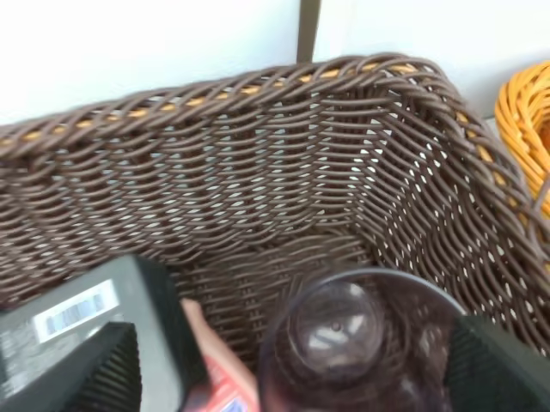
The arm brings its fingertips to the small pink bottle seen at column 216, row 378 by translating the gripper 2.9 cm left, 7.2 cm down and 6.9 cm forward.
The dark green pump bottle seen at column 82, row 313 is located 10.2 cm from the end effector's fingertips.
